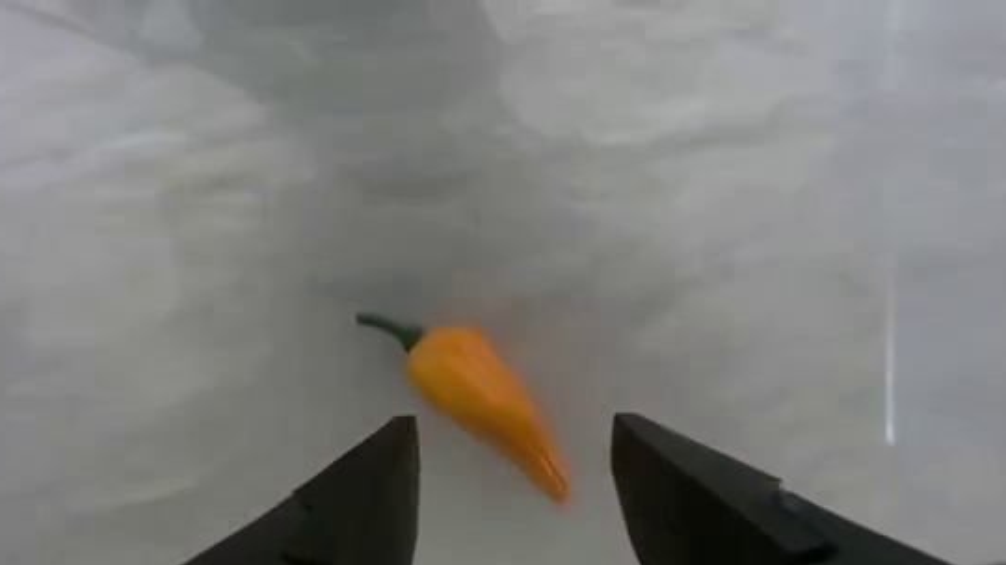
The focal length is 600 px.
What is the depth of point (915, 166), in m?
0.12
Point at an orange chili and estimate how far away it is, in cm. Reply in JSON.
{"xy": [488, 398], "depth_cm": 11.7}
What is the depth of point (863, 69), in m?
0.11
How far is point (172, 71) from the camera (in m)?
0.10
